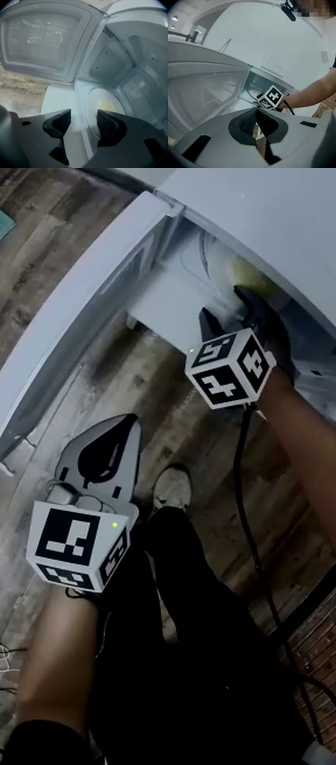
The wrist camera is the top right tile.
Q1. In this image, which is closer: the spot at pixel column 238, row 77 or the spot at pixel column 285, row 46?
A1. Going with the spot at pixel column 238, row 77.

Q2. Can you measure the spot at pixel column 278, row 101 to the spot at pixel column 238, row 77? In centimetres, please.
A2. Straight line: 19.9 centimeters.

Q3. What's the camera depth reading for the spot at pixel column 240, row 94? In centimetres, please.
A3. It's about 34.5 centimeters away.

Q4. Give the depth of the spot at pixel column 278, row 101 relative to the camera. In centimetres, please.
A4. Close to 16.6 centimeters.

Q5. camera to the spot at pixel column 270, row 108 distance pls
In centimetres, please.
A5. It's roughly 17.7 centimeters from the lens.

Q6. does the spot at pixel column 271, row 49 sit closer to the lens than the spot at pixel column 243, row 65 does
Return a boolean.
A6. false

